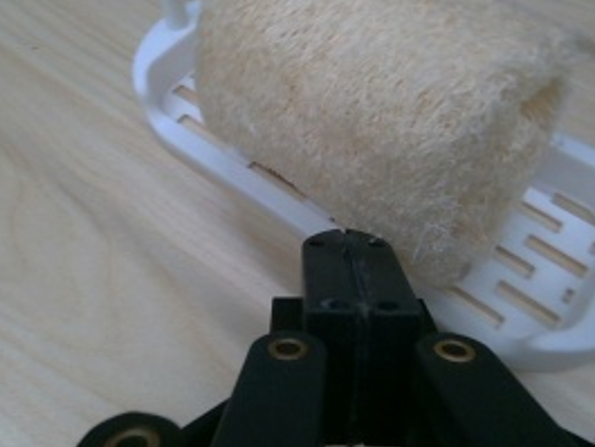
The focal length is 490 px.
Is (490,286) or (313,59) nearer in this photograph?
(313,59)

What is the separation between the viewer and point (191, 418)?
0.386 ft

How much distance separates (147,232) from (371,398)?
0.302 feet

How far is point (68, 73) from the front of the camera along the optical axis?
0.18 m

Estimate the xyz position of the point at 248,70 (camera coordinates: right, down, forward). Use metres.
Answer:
(-0.011, -0.034, 0.109)

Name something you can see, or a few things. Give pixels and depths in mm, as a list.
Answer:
- loofah sponge [380, 106]: 96 mm

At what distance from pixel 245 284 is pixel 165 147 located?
56 millimetres

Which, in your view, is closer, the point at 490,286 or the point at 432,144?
the point at 432,144

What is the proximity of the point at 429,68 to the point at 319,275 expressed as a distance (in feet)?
0.14

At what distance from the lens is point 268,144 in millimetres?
116

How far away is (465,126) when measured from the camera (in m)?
0.09

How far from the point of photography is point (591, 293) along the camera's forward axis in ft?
0.39

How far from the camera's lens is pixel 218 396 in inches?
4.74

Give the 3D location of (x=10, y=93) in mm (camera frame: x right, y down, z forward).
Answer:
(-104, -47, 175)

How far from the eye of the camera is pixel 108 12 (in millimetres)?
195

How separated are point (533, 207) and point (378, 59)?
0.07m

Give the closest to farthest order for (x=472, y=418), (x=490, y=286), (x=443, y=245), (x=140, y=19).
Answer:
1. (x=472, y=418)
2. (x=443, y=245)
3. (x=490, y=286)
4. (x=140, y=19)

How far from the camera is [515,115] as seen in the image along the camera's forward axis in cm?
9.7
